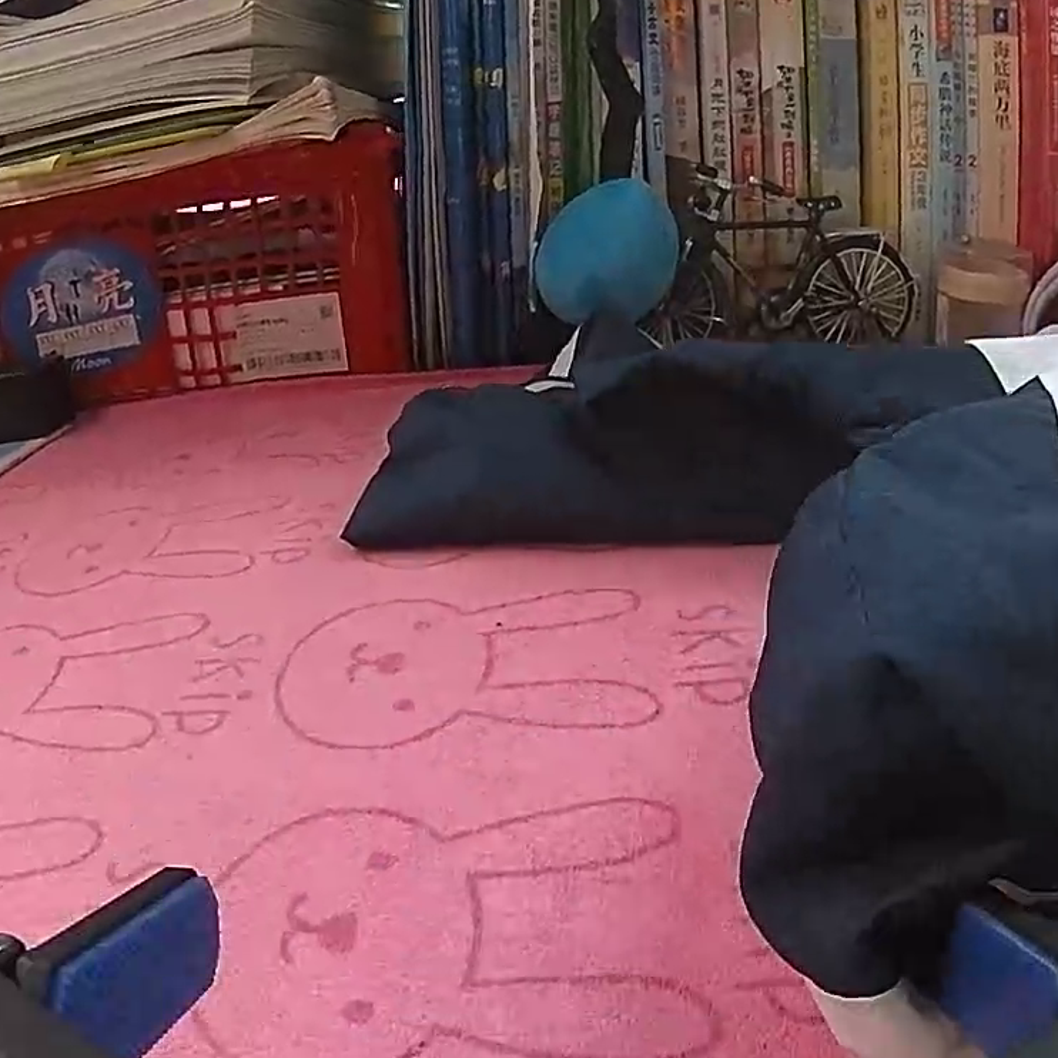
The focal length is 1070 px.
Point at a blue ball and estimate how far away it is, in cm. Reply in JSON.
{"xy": [609, 255], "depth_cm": 48.7}
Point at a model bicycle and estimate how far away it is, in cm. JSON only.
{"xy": [846, 288], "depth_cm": 54.5}
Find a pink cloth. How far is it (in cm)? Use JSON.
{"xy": [458, 790], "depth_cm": 24.1}
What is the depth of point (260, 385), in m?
0.535
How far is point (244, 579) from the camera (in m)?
0.344
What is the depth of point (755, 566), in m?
0.334
